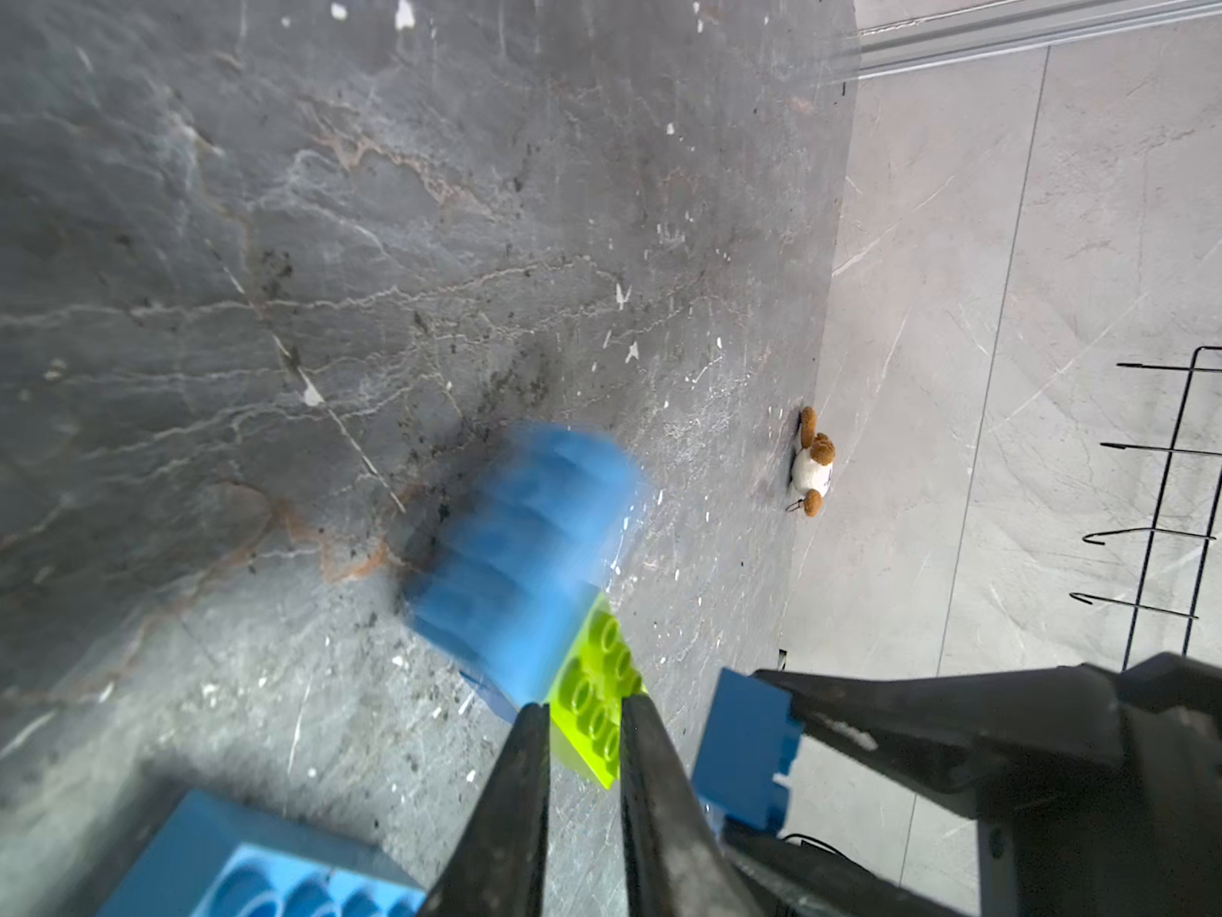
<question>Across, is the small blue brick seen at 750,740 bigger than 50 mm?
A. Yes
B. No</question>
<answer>B</answer>
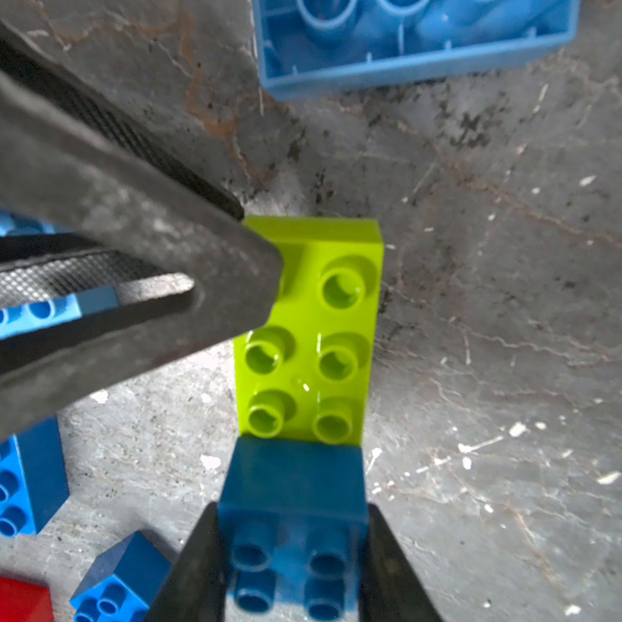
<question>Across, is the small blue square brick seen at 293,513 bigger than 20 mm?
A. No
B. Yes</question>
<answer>B</answer>
